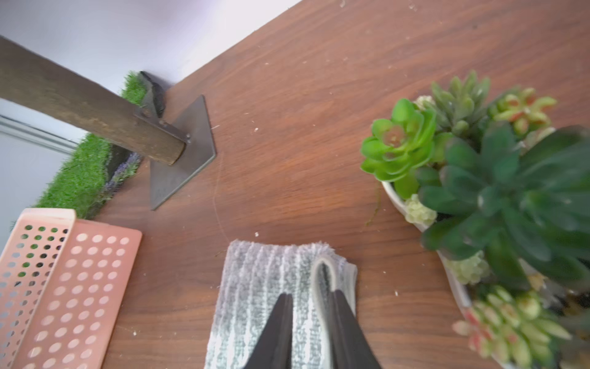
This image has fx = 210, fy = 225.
Estimate how far from the lens the dishcloth at 256,287 is.
(1) 16.9 cm
(2) 34.0 cm
1
What's the as-the-crow-flies distance from the spot at 218,17 to the spot at 408,61?
(1) 16.9 cm
(2) 33.1 cm
2
Does the spot at 193,180 or the spot at 408,61 sit farther from the camera?
(1) the spot at 408,61
(2) the spot at 193,180
2
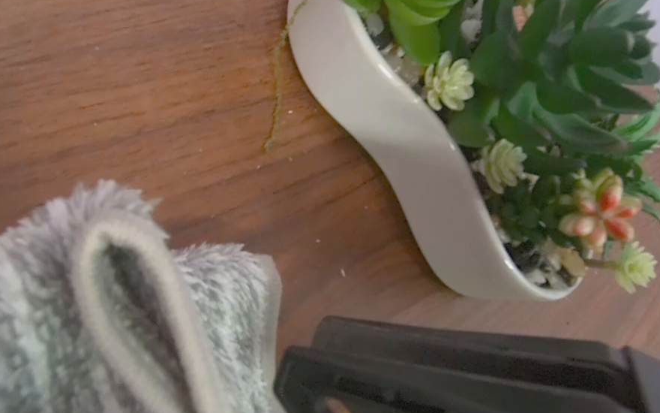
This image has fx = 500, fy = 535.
Estimate how far from the lens the spot at 589,228 is.
(1) 54.1 cm
(2) 31.2 cm
(3) 18.0 cm
3
What's the as-the-crow-flies distance from the spot at 589,228 to the spot at 6,88?
(1) 19.2 cm
(2) 11.7 cm
1
Does the spot at 324,57 or the spot at 6,88 sit farther from the camera?
(1) the spot at 324,57
(2) the spot at 6,88
1
